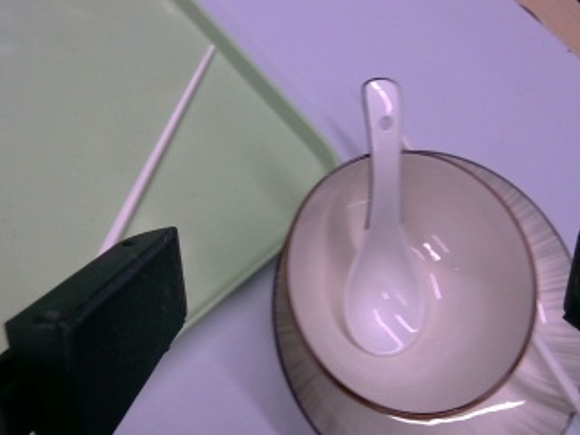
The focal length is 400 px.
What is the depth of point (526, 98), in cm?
31.3
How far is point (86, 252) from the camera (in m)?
0.209
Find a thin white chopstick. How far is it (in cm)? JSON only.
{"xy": [153, 162], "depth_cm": 23.2}
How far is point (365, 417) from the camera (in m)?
0.193
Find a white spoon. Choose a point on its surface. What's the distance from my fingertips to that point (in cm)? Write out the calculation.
Where the fingertips would meet: at (371, 240), depth ≈ 11.2 cm
White spoon: at (385, 301), depth ≈ 20.4 cm
Forward = object depth - fingertip depth = 20.4 - 11.2 = 9.2 cm
Right of the fingertips ≈ 1.4 cm
Down from the fingertips ≈ 3.7 cm
Straight-line distance = √(forward² + right² + down²) = √(9.2² + 1.4² + 3.7²) = 10.0 cm
